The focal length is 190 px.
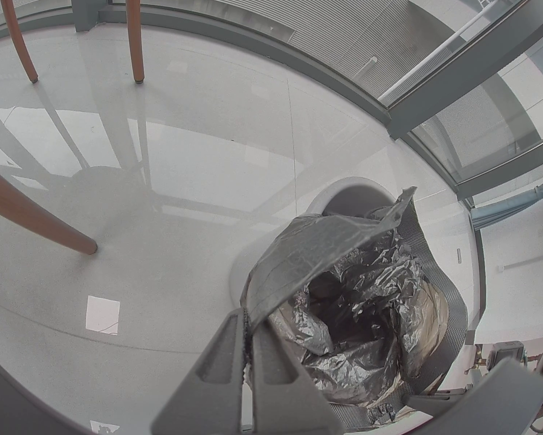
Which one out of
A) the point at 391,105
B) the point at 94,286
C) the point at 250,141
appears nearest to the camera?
the point at 94,286

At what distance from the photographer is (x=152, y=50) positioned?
0.33 meters

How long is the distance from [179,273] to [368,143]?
0.79 meters

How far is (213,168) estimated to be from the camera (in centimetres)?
34.7

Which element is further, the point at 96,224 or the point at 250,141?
the point at 250,141

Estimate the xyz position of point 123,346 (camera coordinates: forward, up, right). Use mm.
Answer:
(207, -211, -227)

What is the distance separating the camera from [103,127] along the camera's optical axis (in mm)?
250

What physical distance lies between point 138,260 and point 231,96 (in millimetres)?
423

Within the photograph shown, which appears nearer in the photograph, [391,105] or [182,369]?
[182,369]

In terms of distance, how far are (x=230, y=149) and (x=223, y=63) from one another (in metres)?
0.31

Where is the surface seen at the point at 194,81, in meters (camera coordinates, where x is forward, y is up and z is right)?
(0.372, 0.335, -0.177)

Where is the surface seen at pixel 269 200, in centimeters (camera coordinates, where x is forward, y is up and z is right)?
(39.5, 3.5, -0.5)

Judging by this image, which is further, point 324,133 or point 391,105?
point 391,105

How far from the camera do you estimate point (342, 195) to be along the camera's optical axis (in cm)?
17.9

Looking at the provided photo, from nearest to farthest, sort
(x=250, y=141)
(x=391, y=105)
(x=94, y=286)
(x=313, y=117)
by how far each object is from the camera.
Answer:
(x=94, y=286) < (x=250, y=141) < (x=313, y=117) < (x=391, y=105)

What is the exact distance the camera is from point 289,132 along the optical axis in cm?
47.7

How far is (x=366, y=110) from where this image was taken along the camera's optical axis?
79.2 centimetres

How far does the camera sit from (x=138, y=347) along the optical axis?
0.22 m

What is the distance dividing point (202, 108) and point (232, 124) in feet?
0.25

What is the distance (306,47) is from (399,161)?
664mm

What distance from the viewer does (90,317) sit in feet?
0.63

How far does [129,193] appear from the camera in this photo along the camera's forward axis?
10.27 inches

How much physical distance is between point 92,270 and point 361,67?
1.10 metres
